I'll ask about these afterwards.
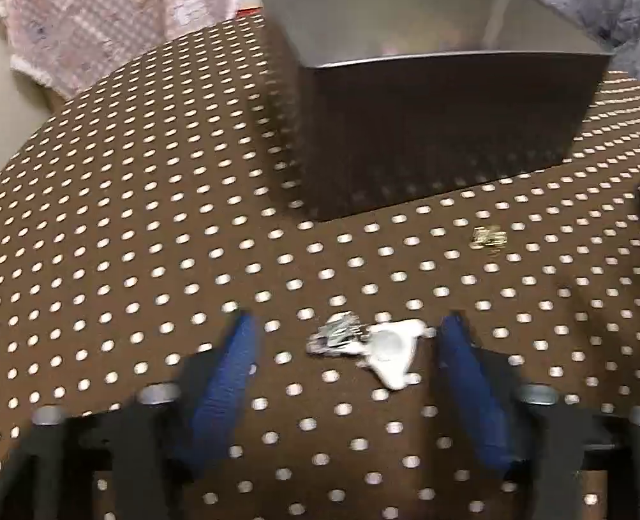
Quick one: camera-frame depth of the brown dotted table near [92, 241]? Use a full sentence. From the viewpoint of this photo, the brown dotted table near [92, 241] is 14.8 centimetres away.
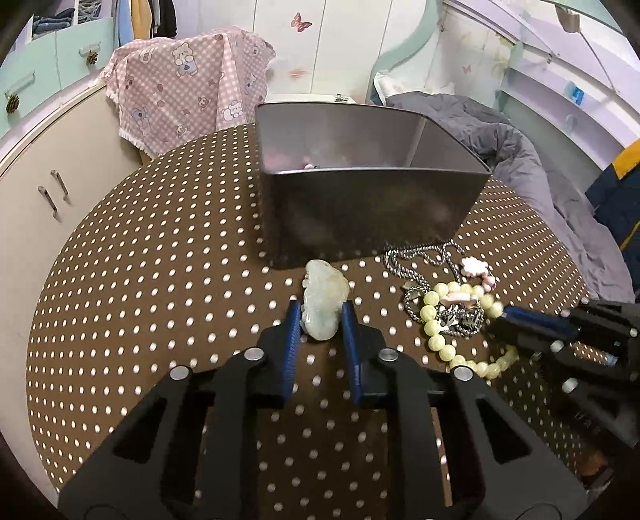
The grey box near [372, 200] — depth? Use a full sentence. Measured from the camera, the grey box near [372, 200] is 12.0 centimetres away.
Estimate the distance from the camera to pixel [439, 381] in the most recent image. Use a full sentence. The depth at pixel [439, 381] in the most recent image is 6.7 centimetres.
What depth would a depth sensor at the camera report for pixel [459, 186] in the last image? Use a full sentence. The range from the camera to pixel [459, 186] in the last image is 12.7 centimetres.
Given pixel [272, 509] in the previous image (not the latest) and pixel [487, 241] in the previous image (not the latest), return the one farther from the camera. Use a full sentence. For pixel [272, 509] in the previous image (not the latest) versus pixel [487, 241] in the previous image (not the latest), the deeper object is pixel [487, 241] in the previous image (not the latest).
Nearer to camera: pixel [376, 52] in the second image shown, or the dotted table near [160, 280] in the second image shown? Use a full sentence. Comparing pixel [376, 52] in the second image shown and the dotted table near [160, 280] in the second image shown, the smaller distance from the camera belongs to the dotted table near [160, 280] in the second image shown.
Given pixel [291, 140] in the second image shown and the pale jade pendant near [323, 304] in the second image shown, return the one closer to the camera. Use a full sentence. Between pixel [291, 140] in the second image shown and the pale jade pendant near [323, 304] in the second image shown, the one more in the foreground is the pale jade pendant near [323, 304] in the second image shown.
